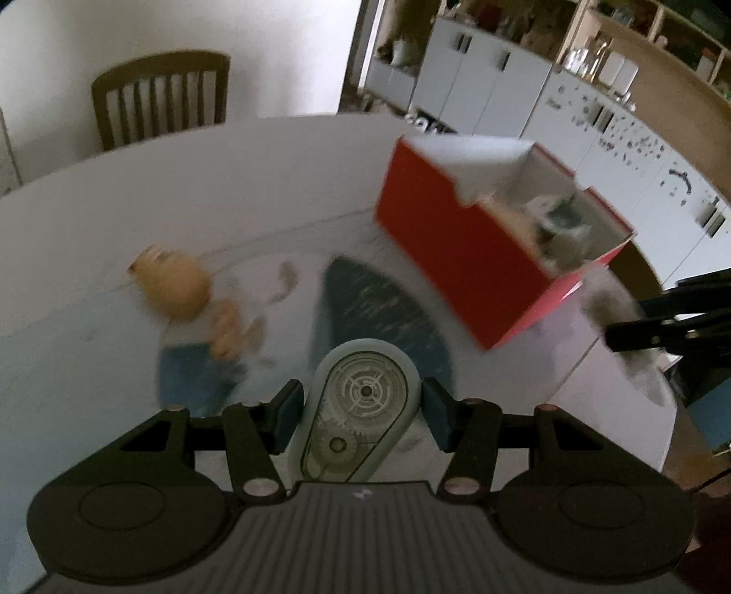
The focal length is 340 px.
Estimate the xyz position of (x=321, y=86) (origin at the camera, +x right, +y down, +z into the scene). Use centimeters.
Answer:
(-15.5, -88.2, 116.9)

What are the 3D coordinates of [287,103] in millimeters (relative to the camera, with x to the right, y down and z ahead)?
(-287, -794, 1159)

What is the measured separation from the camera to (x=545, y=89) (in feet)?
4.951

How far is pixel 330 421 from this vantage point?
14.8 cm

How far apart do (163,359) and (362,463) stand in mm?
191

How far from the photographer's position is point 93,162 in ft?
1.222

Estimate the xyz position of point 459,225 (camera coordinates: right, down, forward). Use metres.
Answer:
(0.090, -0.072, 0.296)

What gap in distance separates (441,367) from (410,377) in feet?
0.488

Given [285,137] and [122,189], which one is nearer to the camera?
[122,189]

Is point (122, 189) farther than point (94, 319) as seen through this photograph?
Yes

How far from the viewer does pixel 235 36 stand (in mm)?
817

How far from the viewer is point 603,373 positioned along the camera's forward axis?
330 millimetres

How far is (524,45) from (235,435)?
260.4cm

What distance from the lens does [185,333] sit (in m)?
0.259

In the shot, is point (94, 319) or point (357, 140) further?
point (357, 140)

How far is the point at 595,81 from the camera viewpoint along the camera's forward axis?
1.401 m

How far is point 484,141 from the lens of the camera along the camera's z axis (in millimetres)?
390

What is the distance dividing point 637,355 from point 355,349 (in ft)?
0.600

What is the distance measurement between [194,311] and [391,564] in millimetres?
266

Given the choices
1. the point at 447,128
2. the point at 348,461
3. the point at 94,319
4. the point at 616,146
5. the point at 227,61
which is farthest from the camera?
the point at 447,128

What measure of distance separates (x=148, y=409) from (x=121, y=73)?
105.5 centimetres

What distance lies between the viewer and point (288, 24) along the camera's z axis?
2.878 feet

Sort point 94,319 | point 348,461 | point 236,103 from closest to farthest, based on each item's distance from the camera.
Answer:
point 348,461
point 94,319
point 236,103
